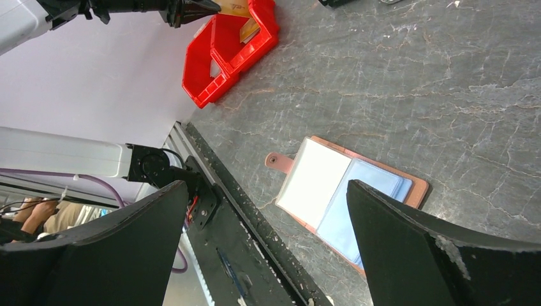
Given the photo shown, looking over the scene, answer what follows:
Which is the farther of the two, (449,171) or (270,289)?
(270,289)

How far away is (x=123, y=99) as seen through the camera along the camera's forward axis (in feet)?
2.32

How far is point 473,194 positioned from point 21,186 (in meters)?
0.88

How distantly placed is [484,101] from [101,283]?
294 millimetres

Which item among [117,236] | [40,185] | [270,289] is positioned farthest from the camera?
[40,185]

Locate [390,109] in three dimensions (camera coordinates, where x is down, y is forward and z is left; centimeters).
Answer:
(-4.9, 30.1, -13.3)

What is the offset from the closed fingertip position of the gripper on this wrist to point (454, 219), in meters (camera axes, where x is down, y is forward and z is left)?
(0.037, 0.074, -0.153)

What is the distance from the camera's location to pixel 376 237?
0.11 metres

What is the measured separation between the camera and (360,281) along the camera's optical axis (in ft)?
0.86

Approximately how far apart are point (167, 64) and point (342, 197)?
61.8cm

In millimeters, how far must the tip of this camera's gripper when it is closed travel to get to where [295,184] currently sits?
188

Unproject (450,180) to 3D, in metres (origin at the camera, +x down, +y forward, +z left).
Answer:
(0.023, 0.235, -0.156)

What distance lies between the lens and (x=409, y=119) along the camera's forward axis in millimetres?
281

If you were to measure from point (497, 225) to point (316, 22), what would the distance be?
1.260ft

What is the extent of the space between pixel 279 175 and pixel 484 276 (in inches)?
13.56

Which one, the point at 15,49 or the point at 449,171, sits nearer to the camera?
the point at 449,171

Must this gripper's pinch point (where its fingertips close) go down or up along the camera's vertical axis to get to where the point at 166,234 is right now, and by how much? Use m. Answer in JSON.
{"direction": "down", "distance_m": 0.018}

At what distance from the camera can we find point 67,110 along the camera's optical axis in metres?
0.66

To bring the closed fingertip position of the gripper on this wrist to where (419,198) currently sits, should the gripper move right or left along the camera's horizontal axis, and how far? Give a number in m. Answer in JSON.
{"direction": "right", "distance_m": 0.135}

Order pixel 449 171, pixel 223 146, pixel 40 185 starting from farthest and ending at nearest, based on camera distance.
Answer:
pixel 40 185, pixel 223 146, pixel 449 171

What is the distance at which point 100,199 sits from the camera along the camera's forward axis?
0.77 meters

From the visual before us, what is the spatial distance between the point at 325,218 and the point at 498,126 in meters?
0.18

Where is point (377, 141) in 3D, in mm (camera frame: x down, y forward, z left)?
(-14, 300, -119)

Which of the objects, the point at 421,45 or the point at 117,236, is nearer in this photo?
the point at 117,236

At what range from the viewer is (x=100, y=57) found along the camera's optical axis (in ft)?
2.12

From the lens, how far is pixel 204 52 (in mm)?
684

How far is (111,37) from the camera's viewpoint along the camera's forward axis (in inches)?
25.16
